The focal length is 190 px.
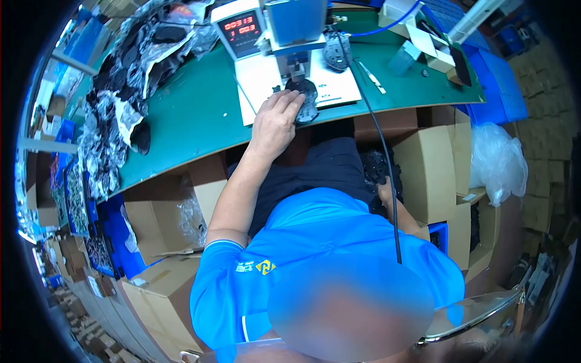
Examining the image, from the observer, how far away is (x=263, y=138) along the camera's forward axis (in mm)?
357

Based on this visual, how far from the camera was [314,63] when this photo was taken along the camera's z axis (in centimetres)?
41.6

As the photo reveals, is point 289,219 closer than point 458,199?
Yes

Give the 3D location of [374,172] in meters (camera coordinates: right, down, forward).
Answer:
(0.418, -0.042, 1.019)

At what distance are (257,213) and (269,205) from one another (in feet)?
0.16

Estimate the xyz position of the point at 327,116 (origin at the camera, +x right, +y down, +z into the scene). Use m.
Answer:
(0.066, -0.160, 0.450)

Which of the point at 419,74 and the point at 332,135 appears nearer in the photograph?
the point at 419,74

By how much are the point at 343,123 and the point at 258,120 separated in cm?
40.7

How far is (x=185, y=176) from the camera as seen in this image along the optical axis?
115.3 centimetres

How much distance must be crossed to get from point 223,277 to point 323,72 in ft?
1.61

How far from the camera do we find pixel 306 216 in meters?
0.38

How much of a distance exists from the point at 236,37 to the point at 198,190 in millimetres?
686

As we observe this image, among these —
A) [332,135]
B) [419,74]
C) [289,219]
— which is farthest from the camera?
[332,135]

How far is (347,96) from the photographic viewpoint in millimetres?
429

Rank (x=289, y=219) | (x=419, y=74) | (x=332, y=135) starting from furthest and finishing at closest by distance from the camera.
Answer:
(x=332, y=135) > (x=419, y=74) > (x=289, y=219)

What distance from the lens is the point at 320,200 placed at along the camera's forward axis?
16.91 inches

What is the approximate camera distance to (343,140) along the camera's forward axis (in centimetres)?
67.1

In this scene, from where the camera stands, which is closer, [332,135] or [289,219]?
[289,219]

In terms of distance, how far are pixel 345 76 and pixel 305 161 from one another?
11.70 inches

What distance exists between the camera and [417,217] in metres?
0.87

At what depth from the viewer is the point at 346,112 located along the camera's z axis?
0.44 meters

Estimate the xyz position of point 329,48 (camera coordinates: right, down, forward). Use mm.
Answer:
(70, -331, 383)

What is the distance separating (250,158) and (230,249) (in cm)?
18.9
